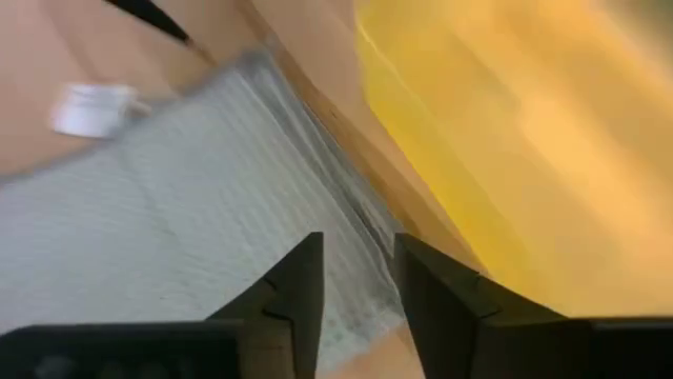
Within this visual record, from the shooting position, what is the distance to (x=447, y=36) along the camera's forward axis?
0.788ft

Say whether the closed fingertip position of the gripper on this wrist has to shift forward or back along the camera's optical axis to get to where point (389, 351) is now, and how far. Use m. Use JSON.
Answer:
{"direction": "forward", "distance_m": 0.075}

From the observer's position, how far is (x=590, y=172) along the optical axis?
8.28 inches

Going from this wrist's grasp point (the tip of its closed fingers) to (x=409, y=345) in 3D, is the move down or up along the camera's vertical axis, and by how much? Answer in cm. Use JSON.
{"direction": "down", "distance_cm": 6.6}

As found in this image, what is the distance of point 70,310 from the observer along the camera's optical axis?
19.0 centimetres

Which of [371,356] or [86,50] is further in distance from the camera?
[86,50]

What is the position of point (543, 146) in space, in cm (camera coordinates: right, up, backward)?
(13.2, 2.8, -21.6)

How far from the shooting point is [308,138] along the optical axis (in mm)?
219

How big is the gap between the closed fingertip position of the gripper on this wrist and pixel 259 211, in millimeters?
112

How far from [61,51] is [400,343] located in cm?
29.7

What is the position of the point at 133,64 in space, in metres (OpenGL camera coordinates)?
(-0.141, 0.088, -0.236)

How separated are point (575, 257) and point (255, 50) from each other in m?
0.243

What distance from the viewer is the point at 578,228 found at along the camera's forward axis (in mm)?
201

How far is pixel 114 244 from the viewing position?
20.1 cm

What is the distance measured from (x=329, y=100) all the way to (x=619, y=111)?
191 mm

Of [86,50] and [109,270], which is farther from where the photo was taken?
[86,50]

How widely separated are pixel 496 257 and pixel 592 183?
3.10 inches

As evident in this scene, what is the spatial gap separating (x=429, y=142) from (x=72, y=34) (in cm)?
26.4

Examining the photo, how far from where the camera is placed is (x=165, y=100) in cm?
22.8

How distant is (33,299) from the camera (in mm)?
192

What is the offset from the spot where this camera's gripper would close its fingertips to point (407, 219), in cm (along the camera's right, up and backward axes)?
(3.3, 0.1, -9.5)

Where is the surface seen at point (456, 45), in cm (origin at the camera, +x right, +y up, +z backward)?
(8.5, 10.1, -23.8)

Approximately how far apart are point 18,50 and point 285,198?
0.728 feet

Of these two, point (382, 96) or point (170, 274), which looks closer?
point (170, 274)

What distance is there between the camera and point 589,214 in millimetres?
203
